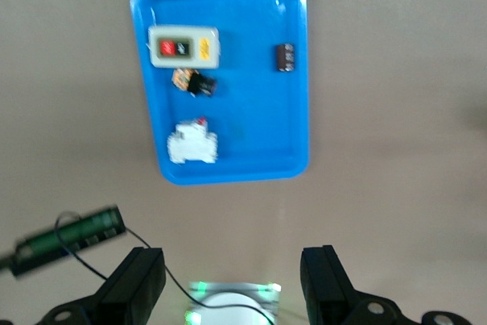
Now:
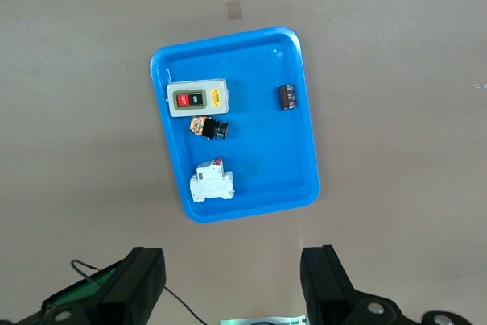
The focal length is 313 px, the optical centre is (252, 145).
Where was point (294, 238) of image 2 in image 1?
[275, 208]
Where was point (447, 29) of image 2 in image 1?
out of view
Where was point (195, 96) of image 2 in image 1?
[181, 45]
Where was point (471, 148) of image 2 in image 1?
[470, 134]
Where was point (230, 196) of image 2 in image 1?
[212, 160]
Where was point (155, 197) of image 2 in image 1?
[130, 153]
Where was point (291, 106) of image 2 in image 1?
[288, 68]
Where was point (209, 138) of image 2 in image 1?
[194, 94]
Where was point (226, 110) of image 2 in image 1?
[216, 65]
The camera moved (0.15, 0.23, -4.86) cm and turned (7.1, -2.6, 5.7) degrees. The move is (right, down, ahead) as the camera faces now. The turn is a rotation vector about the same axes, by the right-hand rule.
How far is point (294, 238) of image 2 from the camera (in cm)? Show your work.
In image 1: (275, 208)
Lens distortion: small
With the camera's turn undone = (275, 208) rotated by (-7.1, 2.6, -5.7) degrees = (299, 247)
Parallax in y = 247 - 238 = 9 px, too small to triangulate
Estimated depth: about 64.4 cm
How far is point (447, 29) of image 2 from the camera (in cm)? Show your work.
In image 1: out of view, so can't triangulate
Estimated depth: about 55.3 cm
